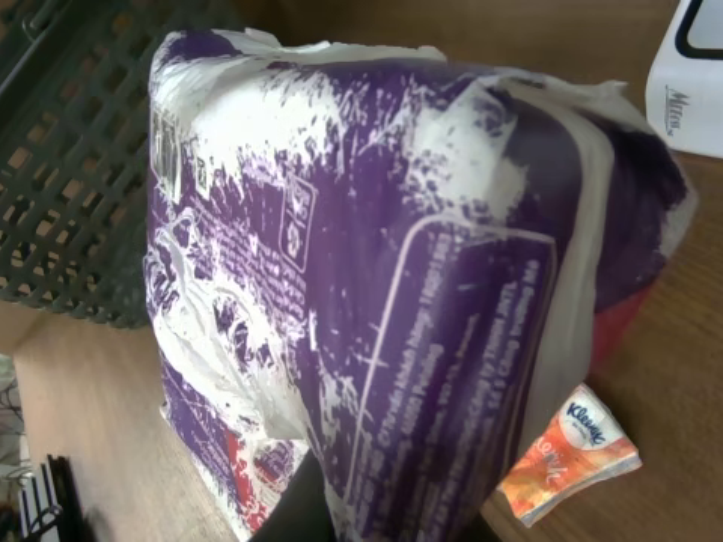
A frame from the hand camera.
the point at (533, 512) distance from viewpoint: 0.27 m
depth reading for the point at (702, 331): 0.28 m
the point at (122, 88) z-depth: 0.45 m
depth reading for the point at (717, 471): 0.25 m
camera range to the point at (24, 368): 0.80 m
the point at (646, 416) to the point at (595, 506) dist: 0.06 m
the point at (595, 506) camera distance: 0.27 m
